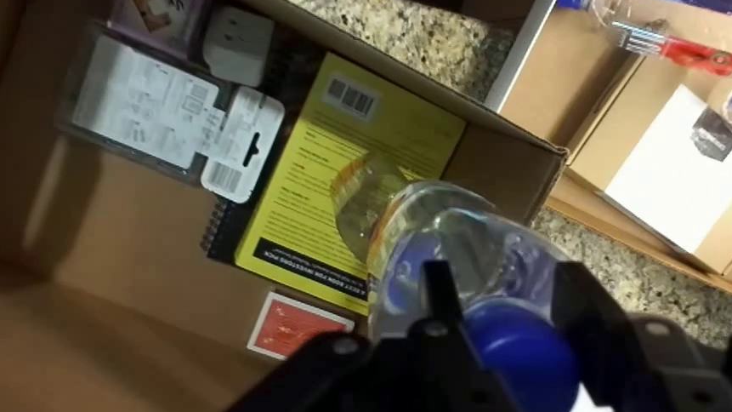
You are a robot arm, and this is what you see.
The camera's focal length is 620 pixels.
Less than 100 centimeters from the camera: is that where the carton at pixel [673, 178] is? Yep.
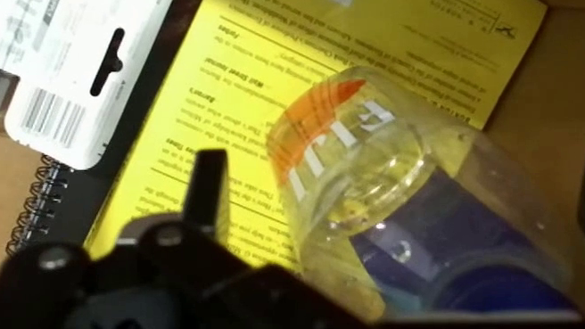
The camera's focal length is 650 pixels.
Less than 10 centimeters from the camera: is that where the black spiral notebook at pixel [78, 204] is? Nope.
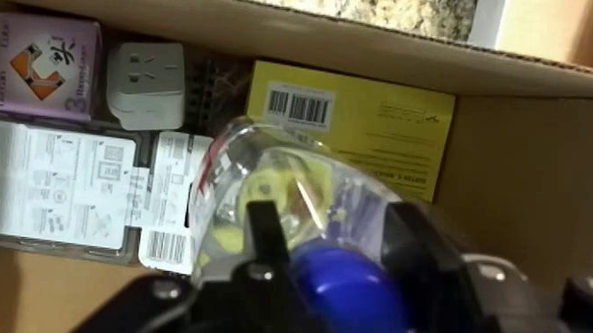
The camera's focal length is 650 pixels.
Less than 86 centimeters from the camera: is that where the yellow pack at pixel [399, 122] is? Yep.
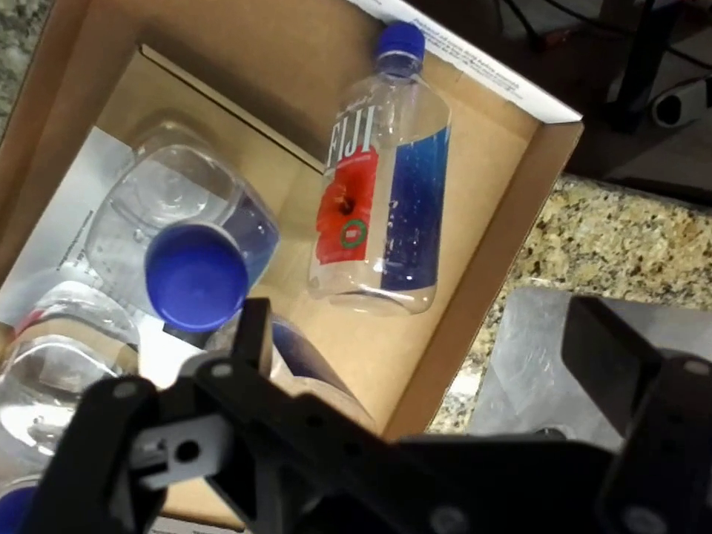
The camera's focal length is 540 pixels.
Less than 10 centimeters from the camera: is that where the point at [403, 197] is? Nope.
